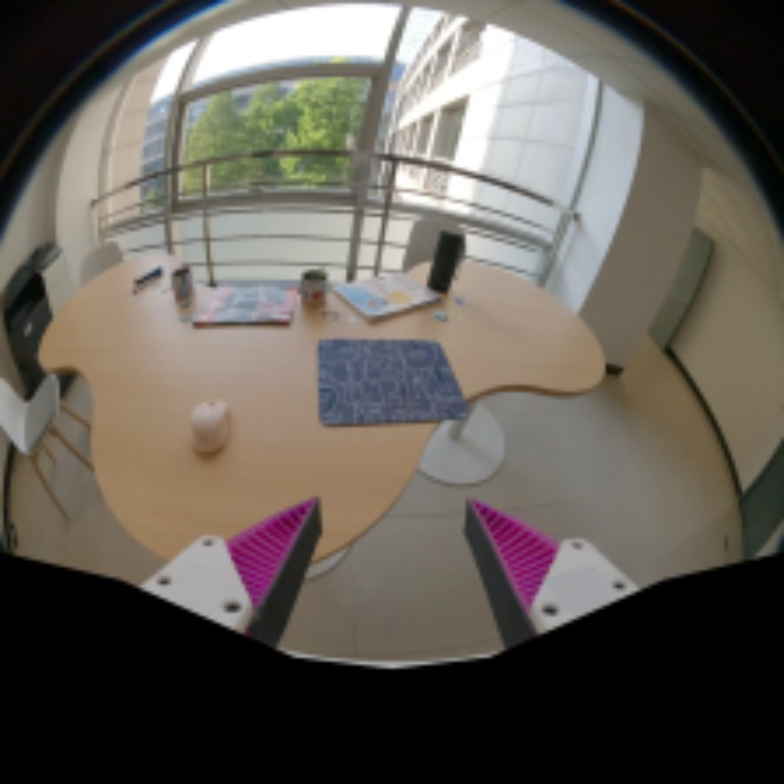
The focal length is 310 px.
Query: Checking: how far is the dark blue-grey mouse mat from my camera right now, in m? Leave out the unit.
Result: 0.647
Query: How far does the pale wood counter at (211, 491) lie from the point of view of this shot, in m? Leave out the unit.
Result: 0.408
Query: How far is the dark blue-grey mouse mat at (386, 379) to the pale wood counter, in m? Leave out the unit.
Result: 0.410
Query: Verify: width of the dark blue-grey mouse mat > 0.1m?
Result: Yep
